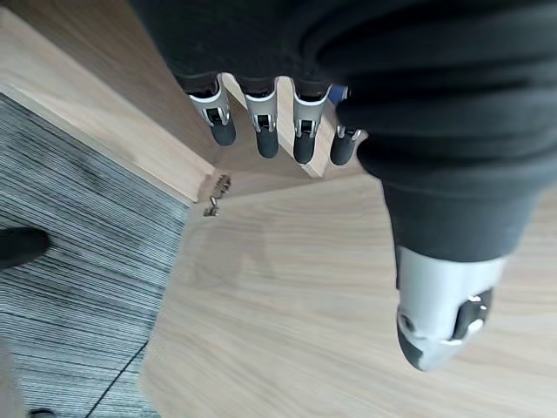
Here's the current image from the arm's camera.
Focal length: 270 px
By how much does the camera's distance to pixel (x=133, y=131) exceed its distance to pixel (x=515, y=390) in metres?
0.392 meters.
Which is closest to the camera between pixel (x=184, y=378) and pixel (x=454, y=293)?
Pixel (x=454, y=293).
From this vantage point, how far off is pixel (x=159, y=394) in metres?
0.527 meters.
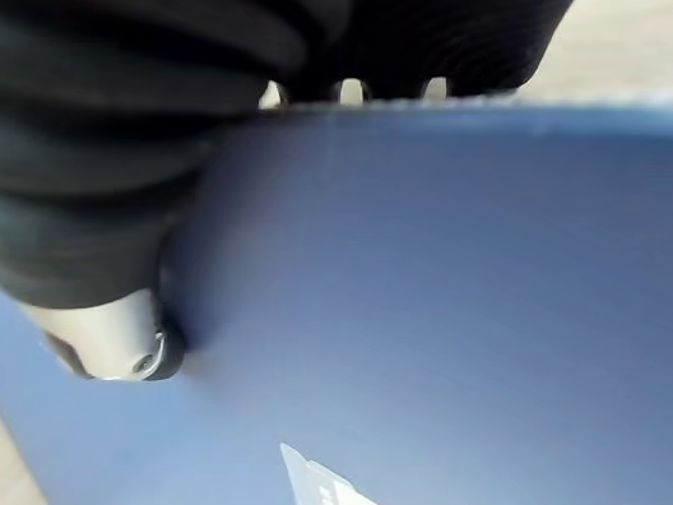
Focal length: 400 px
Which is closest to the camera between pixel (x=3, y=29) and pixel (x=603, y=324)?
Pixel (x=3, y=29).
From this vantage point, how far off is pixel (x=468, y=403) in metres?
0.079 meters.
